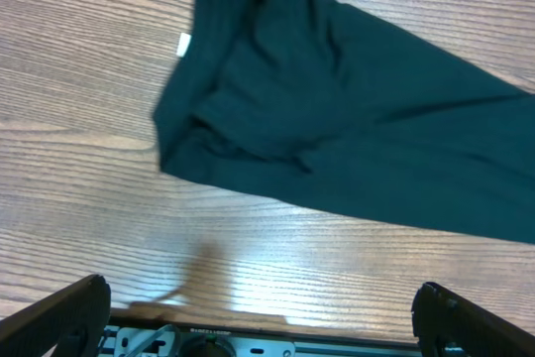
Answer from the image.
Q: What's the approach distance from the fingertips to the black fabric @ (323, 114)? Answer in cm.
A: 30.3 cm
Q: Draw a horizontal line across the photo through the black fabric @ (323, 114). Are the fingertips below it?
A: Yes
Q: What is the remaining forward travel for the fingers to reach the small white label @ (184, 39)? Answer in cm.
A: 31.1 cm
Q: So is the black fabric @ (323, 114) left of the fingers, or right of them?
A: Right
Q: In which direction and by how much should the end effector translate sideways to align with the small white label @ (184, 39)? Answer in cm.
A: Left: 8.7 cm
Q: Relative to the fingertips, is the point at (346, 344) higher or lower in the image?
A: Lower
